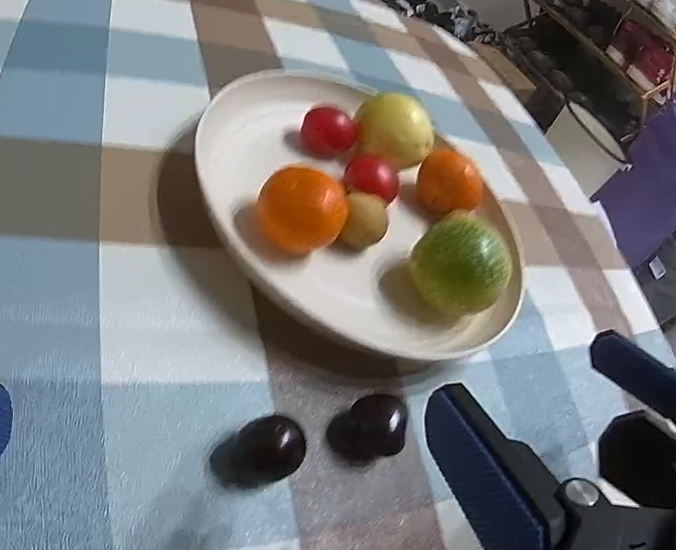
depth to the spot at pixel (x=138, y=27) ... 12 inches.
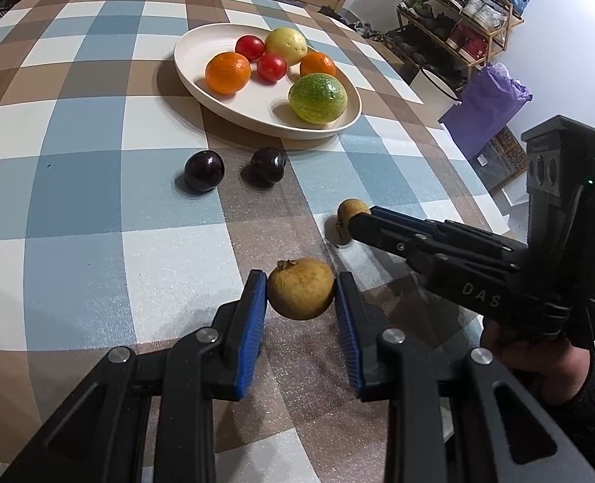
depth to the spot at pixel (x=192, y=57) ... 9 inches.
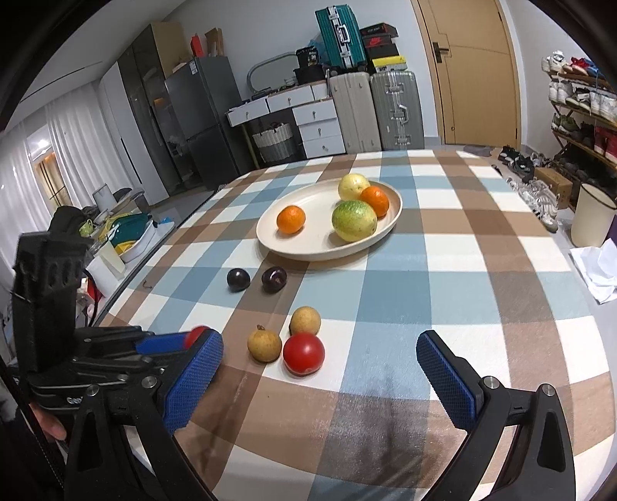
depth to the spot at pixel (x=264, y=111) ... 64 inches.
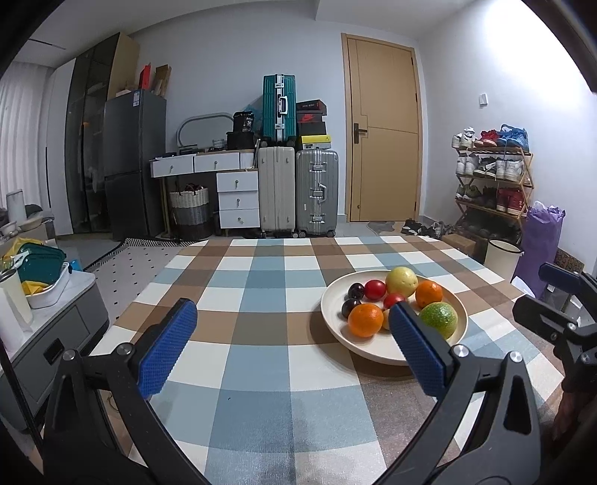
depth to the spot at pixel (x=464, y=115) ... 59 inches.
